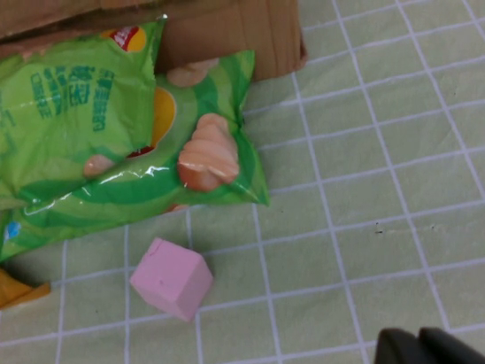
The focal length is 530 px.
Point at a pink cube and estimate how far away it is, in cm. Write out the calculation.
Pixel: (173, 278)
Endpoints: (141, 262), (205, 294)
Size in the image = √((205 − 141)² + (294 − 262)²) = 72 px
Physical size ≈ 4.8 cm
Distance from the camera = focal length × physical size / size in the image = 530 × 4.8 / 72 = 35.3 cm
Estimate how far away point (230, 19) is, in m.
0.383
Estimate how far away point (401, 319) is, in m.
0.316
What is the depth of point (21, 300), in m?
0.363
